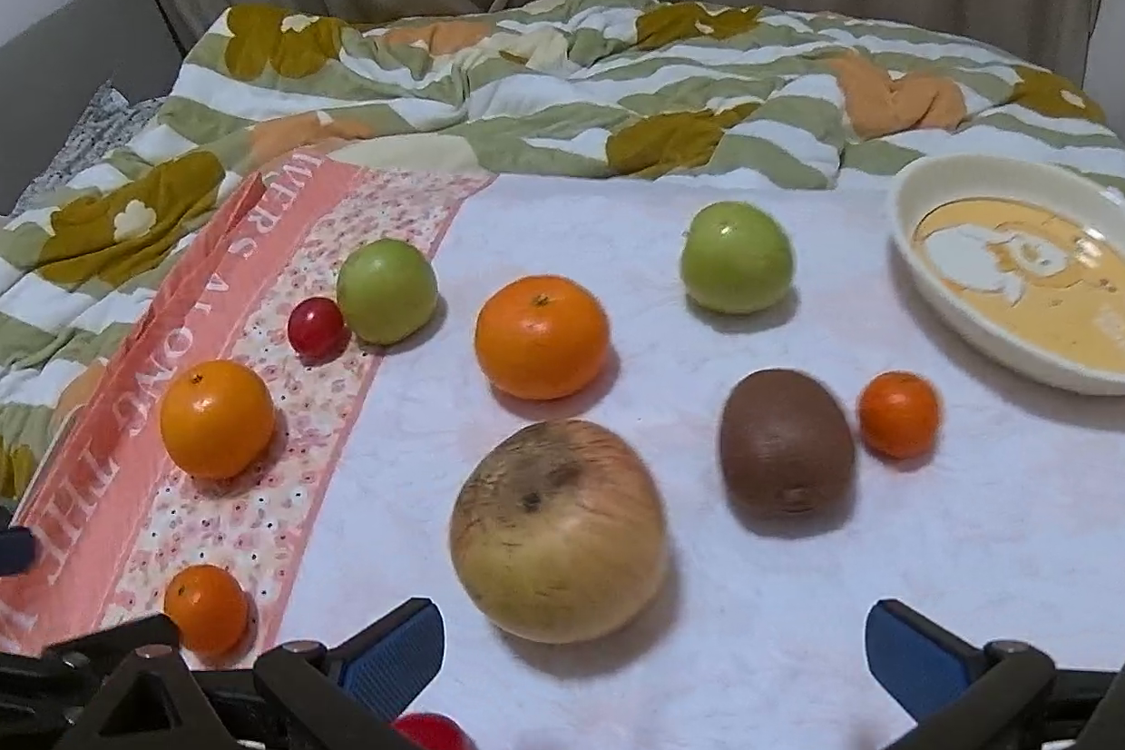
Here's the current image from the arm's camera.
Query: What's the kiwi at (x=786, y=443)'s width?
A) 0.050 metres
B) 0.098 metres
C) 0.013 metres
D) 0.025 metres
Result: A
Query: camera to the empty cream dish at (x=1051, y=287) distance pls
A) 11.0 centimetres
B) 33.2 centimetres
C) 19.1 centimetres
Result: B
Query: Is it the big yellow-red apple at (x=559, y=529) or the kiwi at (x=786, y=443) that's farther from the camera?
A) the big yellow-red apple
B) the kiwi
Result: B
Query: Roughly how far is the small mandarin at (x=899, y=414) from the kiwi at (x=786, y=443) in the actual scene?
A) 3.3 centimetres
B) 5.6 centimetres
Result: B
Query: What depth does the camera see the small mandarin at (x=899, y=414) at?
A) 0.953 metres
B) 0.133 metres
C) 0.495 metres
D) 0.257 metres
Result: D
